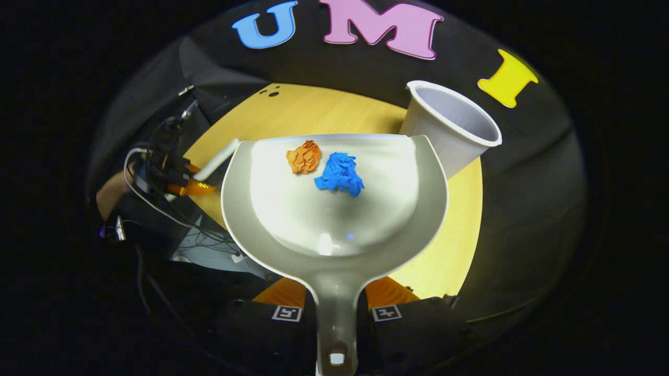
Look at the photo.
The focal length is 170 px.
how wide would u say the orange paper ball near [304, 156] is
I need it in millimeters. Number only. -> 36
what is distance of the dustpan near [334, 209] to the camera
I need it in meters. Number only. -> 0.153
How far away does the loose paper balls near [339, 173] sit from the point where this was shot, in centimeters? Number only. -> 15.7
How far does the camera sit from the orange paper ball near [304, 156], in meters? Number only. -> 0.161
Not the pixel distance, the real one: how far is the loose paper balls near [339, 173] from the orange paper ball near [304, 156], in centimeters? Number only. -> 4.1
